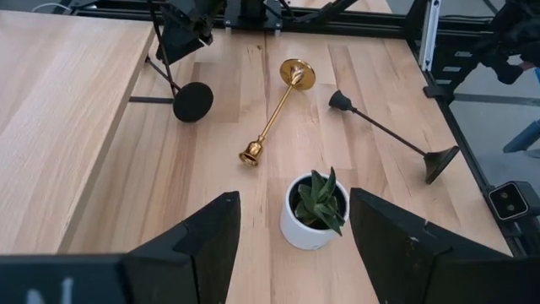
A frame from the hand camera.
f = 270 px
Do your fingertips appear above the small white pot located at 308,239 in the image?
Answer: yes
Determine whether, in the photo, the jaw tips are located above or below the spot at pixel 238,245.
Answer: above
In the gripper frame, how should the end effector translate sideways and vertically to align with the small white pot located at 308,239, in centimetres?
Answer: 3.1 centimetres to the right, 14.6 centimetres down
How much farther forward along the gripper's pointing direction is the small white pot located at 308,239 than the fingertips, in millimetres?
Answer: approx. 169 millimetres
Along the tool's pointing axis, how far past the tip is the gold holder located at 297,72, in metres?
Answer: approx. 0.397 metres
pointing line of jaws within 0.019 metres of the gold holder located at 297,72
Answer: no
